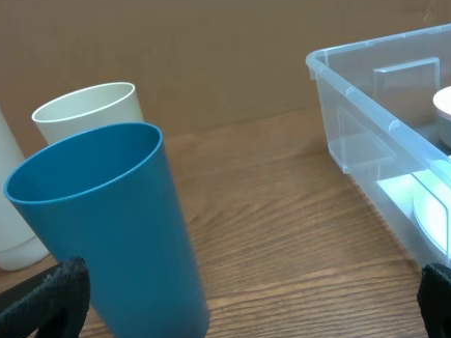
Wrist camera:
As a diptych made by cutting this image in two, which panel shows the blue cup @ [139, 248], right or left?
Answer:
left
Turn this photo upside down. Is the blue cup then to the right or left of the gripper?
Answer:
right
